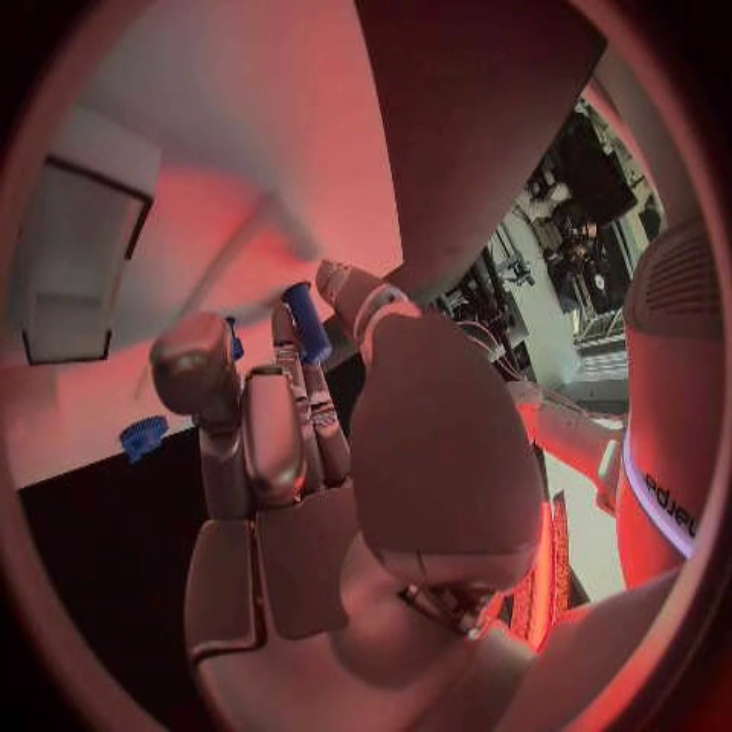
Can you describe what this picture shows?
A round, reddish view looks along a robotic hand reaching toward a few blue objects and a pale surface, with a cluttered room in the background.
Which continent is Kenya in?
Kenya is in Africa.
For this photo, is the small blue peg at 307,322 or pixel 293,217 closer to the camera?
Between pixel 293,217 and the small blue peg at 307,322, the nearer to the camera turns out to be pixel 293,217.
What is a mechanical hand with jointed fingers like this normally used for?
Gripping and moving objects.
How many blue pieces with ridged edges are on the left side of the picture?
There is one blue piece with ridged edges on the left.
